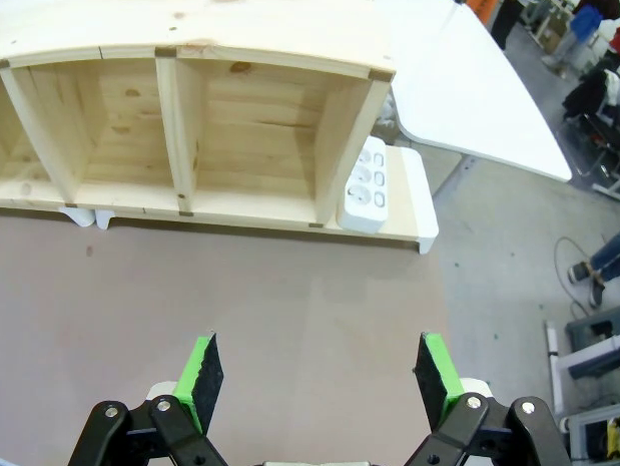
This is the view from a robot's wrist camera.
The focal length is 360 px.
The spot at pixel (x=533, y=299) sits 1.8 meters from the camera.
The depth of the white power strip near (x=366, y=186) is 0.6 meters.
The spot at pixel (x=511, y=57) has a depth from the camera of 3.5 meters.
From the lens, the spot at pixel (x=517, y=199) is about 2.2 meters away.
